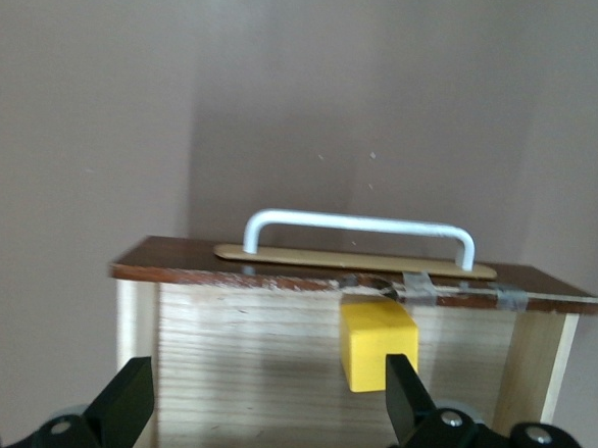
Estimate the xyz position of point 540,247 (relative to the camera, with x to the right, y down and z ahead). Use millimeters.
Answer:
(279, 27, 456)

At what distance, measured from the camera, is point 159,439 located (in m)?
0.343

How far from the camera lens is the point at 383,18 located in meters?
0.377

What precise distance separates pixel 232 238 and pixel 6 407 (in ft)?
1.113

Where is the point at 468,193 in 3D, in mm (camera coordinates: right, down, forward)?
(186, -34, 432)

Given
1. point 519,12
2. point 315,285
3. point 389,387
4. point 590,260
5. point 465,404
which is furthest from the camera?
point 590,260

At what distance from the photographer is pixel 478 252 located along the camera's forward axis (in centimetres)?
45.2

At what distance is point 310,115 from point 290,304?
0.191m

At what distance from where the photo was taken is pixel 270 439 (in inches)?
13.83

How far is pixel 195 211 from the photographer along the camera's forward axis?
41.6cm

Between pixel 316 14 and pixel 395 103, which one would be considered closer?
pixel 316 14

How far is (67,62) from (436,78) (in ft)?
1.179

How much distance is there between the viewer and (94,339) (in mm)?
446

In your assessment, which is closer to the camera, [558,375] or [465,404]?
[558,375]

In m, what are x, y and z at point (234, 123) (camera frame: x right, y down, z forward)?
(-0.065, -0.100, 0.394)

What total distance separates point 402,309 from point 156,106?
29.6 cm

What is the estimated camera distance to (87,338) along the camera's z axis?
44.5cm

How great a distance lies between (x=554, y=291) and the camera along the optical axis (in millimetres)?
275

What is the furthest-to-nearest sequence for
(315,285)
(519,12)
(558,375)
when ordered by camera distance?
1. (519,12)
2. (558,375)
3. (315,285)

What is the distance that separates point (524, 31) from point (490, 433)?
414 millimetres

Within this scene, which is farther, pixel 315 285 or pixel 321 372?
pixel 321 372

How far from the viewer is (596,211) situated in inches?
17.64

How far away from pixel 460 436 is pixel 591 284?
1.602ft
